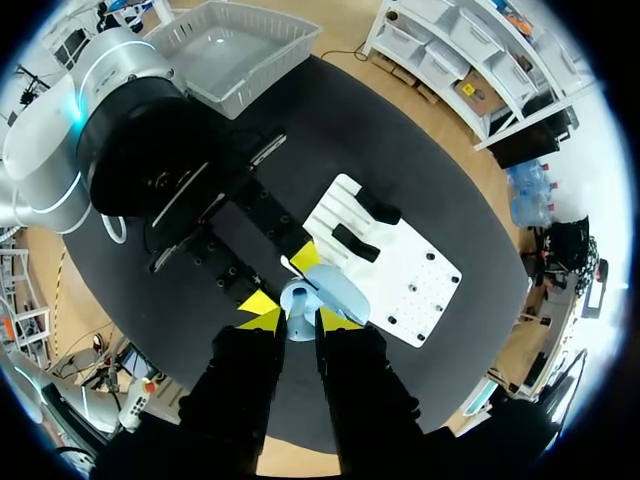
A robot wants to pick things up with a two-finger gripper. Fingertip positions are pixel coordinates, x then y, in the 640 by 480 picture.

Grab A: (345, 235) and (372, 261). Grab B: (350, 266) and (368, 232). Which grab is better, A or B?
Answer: B

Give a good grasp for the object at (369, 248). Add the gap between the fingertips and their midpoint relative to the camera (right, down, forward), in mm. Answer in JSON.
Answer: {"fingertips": [[342, 255], [359, 230]], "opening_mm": 42, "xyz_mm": [60, 13, 288]}

